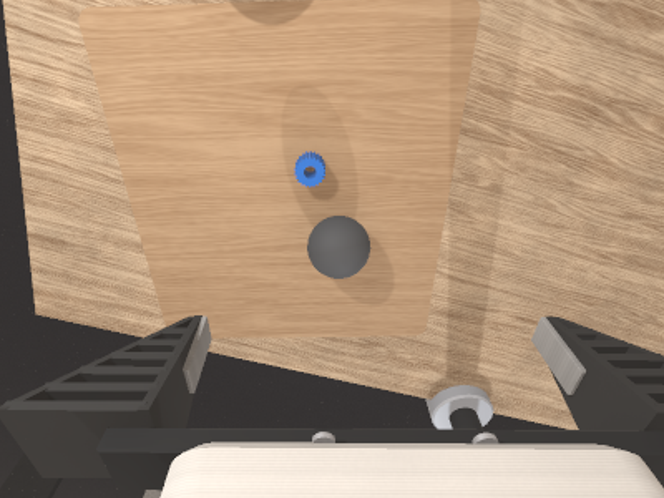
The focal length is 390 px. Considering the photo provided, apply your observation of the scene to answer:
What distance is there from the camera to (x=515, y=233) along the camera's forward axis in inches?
17.68

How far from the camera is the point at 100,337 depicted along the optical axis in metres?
1.420

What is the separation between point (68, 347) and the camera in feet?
4.721

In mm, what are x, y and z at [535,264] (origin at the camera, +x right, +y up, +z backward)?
(240, -20, -470)

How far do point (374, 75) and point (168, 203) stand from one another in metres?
0.247

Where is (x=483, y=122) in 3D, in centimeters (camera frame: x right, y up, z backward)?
(14.6, 12.2, -38.9)

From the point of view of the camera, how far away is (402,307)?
0.494m

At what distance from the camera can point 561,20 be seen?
352 mm

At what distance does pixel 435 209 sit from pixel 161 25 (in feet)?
1.034

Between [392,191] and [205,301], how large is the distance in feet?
0.870

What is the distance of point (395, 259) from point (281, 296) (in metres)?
0.147

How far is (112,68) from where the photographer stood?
0.350 metres

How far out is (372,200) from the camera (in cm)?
42.2

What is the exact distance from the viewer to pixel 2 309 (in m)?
1.341

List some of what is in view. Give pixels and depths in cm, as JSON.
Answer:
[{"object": "gear", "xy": [309, 175], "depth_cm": 39.5}, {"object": "ball", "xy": [339, 246], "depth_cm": 37.7}]

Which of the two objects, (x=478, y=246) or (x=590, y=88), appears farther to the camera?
(x=478, y=246)
